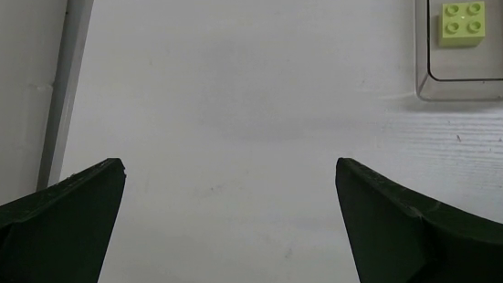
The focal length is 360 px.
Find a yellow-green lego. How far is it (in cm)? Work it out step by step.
Location: (462, 20)
Opposite edges: (462, 3), (462, 46)
Size in pixels = 46 - 3 = 43 px
Actual size ≈ 3.6 cm
Distance from the camera = focal length * actual size / size in pixels = 360 * 3.6 / 43 = 30.1 cm
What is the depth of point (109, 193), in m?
0.14
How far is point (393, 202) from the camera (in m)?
0.09
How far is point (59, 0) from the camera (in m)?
0.54
